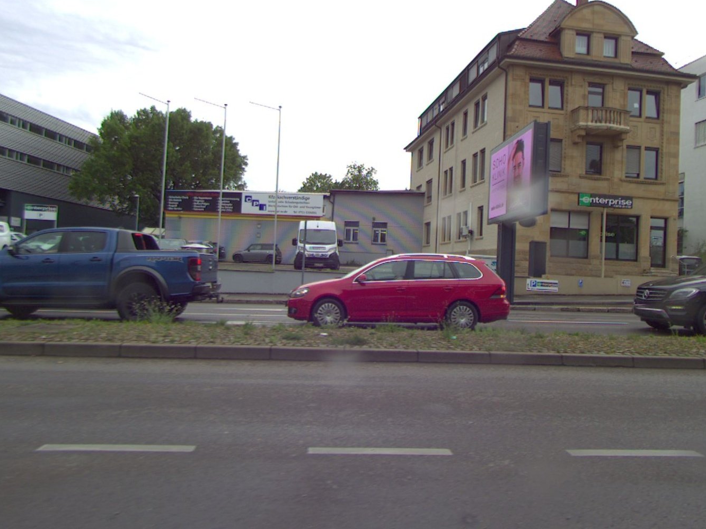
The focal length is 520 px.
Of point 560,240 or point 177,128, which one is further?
point 177,128

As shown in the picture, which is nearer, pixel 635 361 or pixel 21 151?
pixel 635 361

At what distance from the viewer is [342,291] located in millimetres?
9993

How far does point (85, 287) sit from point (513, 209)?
540 inches

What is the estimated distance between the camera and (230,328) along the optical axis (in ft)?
26.3

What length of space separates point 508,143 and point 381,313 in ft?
37.0

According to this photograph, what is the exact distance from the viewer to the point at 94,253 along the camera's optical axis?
32.6 feet

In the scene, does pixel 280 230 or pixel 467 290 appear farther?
pixel 280 230

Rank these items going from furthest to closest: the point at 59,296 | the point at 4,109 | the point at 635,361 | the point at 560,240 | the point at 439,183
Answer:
the point at 4,109 → the point at 439,183 → the point at 560,240 → the point at 59,296 → the point at 635,361

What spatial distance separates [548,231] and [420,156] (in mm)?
13379

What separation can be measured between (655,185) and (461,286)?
23966mm

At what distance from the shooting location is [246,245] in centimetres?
3725

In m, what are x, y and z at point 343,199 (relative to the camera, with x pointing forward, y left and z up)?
(43.53, 0.79, 5.23)

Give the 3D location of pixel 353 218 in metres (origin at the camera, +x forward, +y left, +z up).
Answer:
(43.76, -0.02, 3.75)

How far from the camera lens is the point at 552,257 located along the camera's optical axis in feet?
91.0

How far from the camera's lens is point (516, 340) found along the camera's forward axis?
7.63m

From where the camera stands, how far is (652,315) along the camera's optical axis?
1137 cm

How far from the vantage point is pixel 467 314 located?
1011cm

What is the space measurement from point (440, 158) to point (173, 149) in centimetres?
3424

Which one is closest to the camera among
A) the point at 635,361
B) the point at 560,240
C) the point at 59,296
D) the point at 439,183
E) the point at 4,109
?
the point at 635,361

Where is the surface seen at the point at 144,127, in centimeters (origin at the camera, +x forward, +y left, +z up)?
(5971, 2397, 1522)

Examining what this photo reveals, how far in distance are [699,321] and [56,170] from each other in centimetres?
7027

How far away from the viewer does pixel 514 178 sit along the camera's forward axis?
1808 cm
